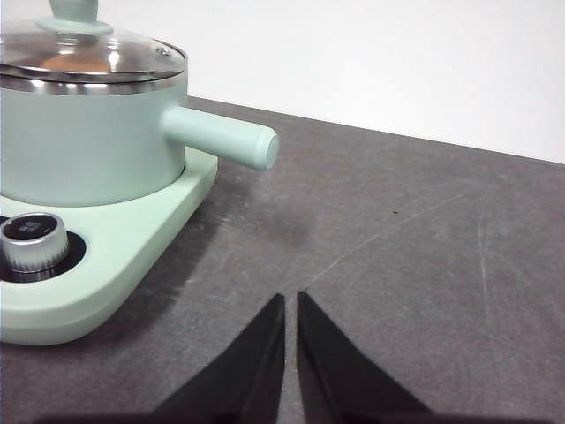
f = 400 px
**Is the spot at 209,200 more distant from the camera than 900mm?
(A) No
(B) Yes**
A

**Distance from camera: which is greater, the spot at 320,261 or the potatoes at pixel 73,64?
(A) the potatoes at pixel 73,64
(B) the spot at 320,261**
B

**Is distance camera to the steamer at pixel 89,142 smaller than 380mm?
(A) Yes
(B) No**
A

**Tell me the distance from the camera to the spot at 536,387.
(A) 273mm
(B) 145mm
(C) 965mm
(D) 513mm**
A

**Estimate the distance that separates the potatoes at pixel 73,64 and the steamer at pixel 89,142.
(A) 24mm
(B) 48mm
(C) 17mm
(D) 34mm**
B

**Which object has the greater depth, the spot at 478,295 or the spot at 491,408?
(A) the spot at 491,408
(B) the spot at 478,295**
B

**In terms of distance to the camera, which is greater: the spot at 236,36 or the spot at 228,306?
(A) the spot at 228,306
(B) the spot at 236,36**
B

